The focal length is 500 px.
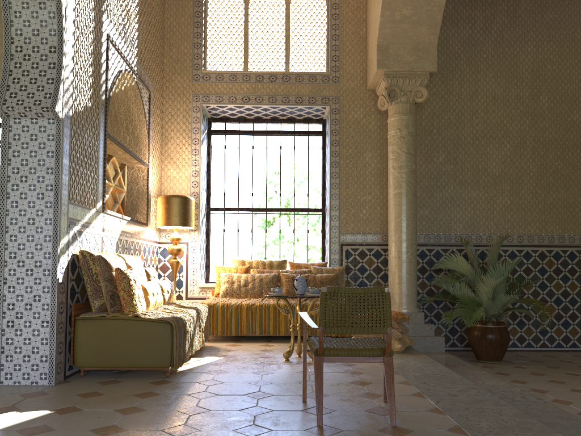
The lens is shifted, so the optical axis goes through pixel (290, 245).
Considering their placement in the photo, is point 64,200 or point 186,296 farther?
point 186,296

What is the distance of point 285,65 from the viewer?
37.2 ft

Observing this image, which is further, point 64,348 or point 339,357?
point 64,348

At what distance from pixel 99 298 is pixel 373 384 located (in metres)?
3.61

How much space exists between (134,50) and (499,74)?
7.77 metres

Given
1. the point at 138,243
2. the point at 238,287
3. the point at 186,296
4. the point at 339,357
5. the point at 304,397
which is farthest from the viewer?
the point at 186,296

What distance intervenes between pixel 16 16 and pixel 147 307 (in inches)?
154

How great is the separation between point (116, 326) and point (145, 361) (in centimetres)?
56

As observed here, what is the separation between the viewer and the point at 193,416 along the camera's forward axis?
4.60 meters

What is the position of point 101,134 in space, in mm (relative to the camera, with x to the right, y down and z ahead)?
(-2738, -1617, 7269)

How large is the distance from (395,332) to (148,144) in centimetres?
584

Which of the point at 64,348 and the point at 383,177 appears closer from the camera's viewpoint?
the point at 64,348

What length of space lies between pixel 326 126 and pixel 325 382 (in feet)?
23.8

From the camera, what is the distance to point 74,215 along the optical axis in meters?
6.34

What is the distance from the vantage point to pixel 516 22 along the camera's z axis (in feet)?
36.9

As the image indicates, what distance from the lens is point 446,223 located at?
11.0 metres

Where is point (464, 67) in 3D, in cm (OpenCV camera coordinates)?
(387, -396, 1118)

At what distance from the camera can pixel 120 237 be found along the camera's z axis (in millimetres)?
8151

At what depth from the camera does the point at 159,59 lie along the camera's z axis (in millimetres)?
10655

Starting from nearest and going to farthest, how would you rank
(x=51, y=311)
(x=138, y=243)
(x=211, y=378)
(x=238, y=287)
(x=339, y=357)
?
1. (x=339, y=357)
2. (x=51, y=311)
3. (x=211, y=378)
4. (x=138, y=243)
5. (x=238, y=287)

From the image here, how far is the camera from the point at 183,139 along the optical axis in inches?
432

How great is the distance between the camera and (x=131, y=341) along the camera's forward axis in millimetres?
6165

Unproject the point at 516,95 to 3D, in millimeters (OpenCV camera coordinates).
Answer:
(5014, -3355, 11170)
